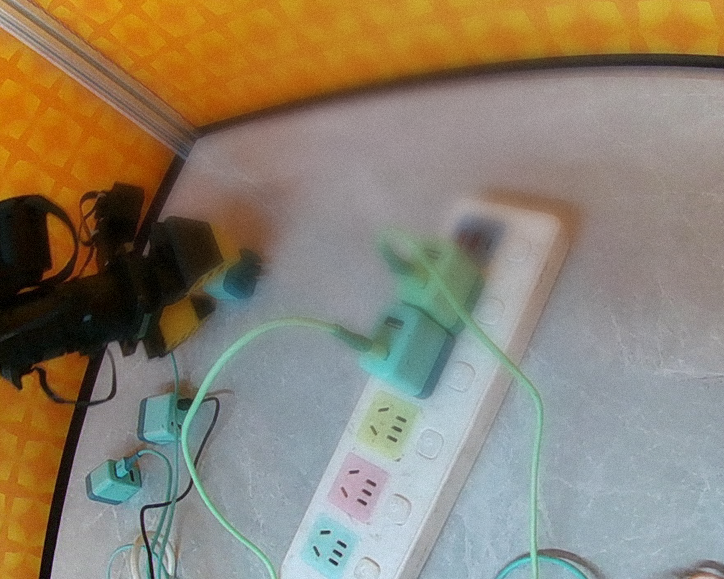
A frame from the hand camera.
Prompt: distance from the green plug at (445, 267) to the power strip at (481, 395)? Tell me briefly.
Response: 73 mm

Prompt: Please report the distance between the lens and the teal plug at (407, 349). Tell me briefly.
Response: Around 282 mm.

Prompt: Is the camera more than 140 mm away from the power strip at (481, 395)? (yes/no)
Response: Yes

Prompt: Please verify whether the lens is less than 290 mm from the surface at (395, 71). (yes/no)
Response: No

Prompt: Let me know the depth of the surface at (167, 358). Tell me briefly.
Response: Close to 523 mm.

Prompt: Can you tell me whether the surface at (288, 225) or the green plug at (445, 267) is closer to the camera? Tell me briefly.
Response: That would be the green plug at (445, 267).

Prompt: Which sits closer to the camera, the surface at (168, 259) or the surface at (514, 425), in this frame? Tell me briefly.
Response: The surface at (514, 425) is nearer.

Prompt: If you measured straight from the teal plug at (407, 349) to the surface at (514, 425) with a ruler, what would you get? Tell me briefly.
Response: Around 85 mm.

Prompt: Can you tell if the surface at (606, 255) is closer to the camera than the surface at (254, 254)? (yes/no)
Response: Yes

